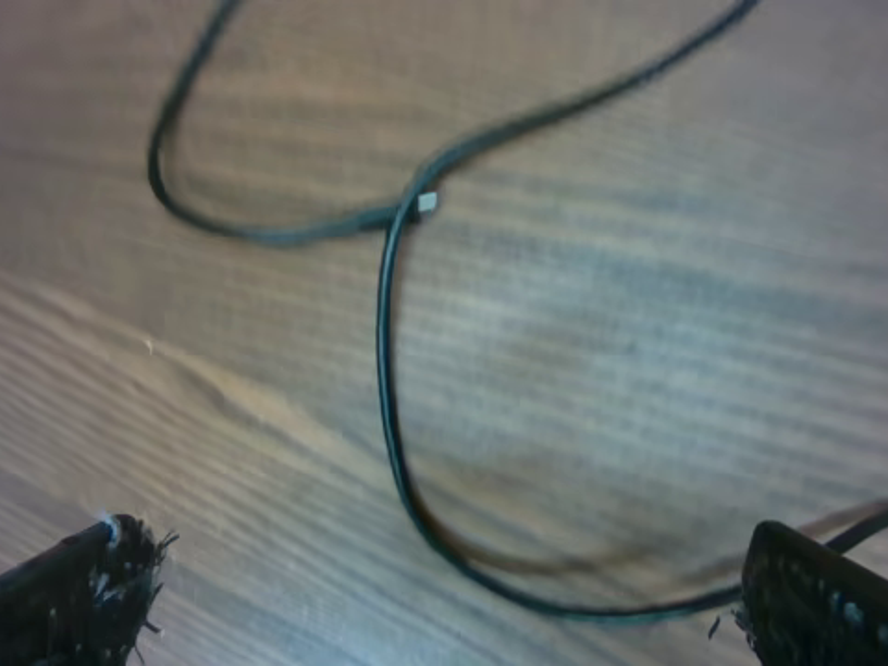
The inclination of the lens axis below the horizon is 78 deg.
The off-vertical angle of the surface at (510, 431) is 90 deg.
